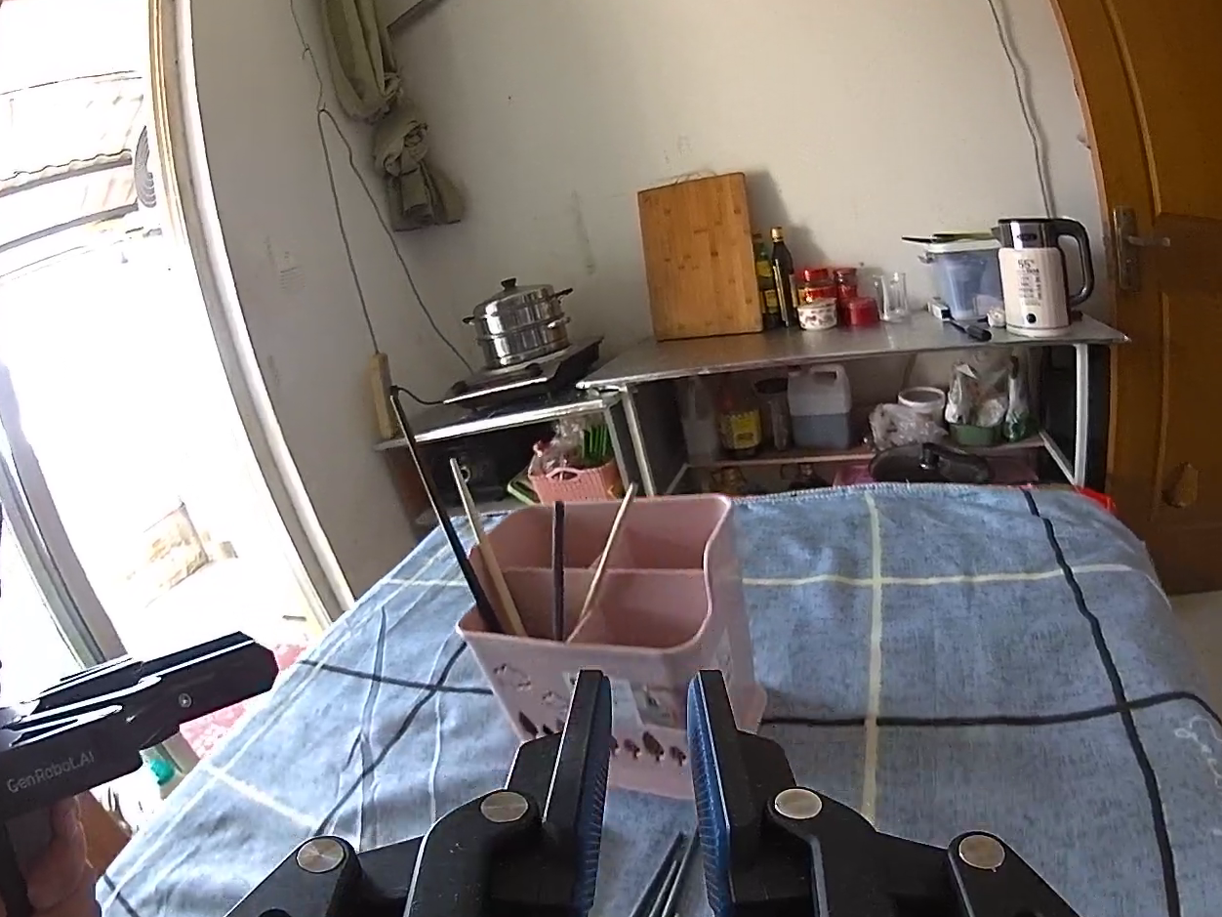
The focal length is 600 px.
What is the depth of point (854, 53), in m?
1.09
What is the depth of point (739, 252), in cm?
140.7
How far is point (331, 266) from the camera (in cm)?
133.3
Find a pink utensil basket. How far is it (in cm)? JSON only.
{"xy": [667, 613], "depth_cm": 31.1}
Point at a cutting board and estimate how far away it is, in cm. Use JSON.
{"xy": [699, 260], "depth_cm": 145.8}
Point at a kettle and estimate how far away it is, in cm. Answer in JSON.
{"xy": [1036, 282], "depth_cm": 89.2}
